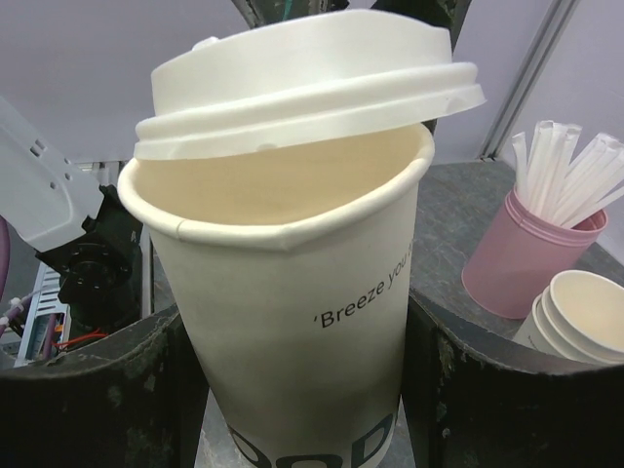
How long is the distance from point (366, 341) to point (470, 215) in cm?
62.9

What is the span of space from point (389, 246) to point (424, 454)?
0.07 metres

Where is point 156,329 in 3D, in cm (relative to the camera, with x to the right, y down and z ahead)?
(-3.8, 2.3, 9.4)

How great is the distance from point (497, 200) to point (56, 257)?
683 millimetres

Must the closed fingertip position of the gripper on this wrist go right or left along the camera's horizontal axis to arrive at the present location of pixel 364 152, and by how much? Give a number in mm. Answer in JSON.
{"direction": "right", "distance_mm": 18}

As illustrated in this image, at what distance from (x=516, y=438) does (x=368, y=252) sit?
0.125ft

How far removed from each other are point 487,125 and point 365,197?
88.2cm

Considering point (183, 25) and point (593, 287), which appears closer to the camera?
point (593, 287)

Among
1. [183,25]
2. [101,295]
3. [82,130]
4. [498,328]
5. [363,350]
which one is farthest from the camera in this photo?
[82,130]

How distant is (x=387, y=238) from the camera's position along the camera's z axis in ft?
0.24

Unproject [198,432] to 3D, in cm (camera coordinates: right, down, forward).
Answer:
(-3.4, 6.0, 11.5)

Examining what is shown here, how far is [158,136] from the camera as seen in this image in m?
0.08

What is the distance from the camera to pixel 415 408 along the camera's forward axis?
4.38 inches

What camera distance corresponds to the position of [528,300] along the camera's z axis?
0.47 metres

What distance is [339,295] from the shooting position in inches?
2.85

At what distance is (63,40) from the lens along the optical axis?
0.51 metres

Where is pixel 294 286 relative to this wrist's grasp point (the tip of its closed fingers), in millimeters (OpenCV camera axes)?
(-1, -12, -82)

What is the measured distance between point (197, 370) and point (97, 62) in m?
0.58

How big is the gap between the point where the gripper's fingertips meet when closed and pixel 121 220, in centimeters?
27.7

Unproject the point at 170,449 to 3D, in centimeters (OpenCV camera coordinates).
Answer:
(-3.4, 5.2, 9.1)

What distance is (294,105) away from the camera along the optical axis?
0.06 metres

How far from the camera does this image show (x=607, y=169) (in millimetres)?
427

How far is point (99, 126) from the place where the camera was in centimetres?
59.8

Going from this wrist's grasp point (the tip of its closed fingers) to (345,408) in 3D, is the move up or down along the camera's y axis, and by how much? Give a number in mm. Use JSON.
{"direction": "down", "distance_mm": 23}

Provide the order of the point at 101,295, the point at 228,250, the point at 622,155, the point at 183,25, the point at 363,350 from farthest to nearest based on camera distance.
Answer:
the point at 183,25
the point at 622,155
the point at 101,295
the point at 363,350
the point at 228,250

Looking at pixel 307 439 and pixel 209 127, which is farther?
pixel 307 439

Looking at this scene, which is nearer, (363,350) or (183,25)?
(363,350)
